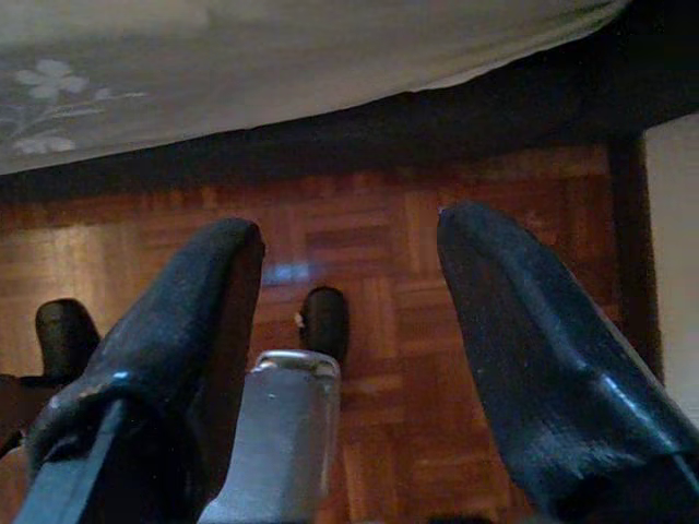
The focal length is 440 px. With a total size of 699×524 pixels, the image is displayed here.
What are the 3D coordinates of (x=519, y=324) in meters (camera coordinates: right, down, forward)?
(0.025, 0.010, 0.065)

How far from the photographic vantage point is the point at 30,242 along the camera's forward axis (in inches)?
25.95

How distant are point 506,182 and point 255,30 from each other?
1.693 ft

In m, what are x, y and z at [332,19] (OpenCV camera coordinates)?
(-0.009, -0.138, 0.254)

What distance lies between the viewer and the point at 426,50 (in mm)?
309

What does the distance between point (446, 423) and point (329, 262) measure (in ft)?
1.03

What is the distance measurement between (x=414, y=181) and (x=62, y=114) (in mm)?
471

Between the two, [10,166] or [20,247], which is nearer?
[10,166]

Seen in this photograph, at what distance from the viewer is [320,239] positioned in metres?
0.67

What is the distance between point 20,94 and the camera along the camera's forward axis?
283 millimetres

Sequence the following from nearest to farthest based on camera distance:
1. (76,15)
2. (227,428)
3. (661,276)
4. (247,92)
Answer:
(227,428), (76,15), (247,92), (661,276)

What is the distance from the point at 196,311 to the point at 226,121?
0.34 metres

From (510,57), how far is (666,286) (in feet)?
1.55

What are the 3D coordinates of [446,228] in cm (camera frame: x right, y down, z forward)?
(2.2, -0.6, 9.9)

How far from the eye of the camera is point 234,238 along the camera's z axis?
0.268 ft

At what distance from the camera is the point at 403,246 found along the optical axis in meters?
0.68

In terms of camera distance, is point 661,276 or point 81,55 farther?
point 661,276

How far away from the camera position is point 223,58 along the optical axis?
10.85 inches

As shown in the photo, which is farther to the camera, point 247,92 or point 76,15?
point 247,92

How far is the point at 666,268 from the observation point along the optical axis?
61.4cm

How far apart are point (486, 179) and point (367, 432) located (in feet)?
1.43

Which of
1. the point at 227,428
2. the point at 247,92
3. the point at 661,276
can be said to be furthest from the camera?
the point at 661,276

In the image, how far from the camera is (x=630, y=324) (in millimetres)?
687
